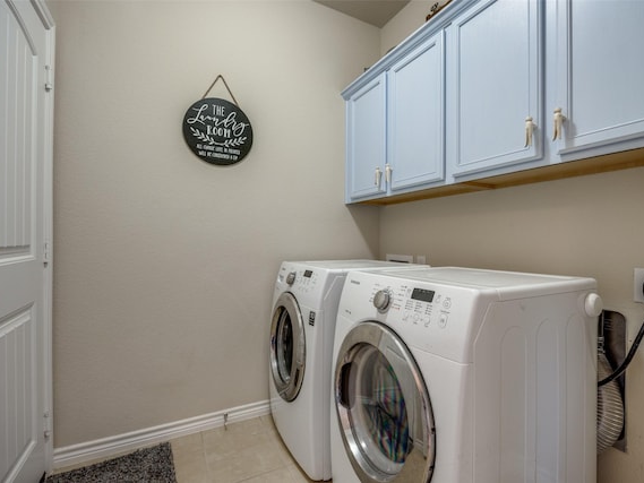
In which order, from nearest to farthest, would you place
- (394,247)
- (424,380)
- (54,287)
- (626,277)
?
(424,380) → (626,277) → (54,287) → (394,247)

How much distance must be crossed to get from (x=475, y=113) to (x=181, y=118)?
1534mm

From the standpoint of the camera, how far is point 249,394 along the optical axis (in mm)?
2055

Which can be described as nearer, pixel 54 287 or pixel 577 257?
pixel 577 257

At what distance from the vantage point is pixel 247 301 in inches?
80.7

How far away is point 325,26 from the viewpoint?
2284 mm

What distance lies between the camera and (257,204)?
6.80 ft

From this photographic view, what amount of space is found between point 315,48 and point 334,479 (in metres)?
2.47

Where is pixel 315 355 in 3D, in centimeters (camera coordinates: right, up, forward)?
(-3, -51, 148)

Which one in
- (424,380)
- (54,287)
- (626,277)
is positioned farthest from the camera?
(54,287)

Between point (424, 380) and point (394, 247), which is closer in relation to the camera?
point (424, 380)

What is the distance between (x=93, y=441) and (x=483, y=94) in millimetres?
2440

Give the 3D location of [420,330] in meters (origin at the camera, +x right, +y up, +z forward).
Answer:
(0.29, -0.26, 0.94)

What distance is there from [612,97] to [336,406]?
54.5 inches

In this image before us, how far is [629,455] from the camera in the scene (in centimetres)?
114

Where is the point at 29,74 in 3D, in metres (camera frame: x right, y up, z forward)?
(-1.19, 0.68, 1.38)

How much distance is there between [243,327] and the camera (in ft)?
6.70

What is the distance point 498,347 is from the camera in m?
0.87

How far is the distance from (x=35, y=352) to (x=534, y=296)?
1.96 m

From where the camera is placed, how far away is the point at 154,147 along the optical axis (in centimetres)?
182

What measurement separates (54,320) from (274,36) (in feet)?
6.63

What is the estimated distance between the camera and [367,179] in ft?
6.87

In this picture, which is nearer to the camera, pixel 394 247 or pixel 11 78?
pixel 11 78
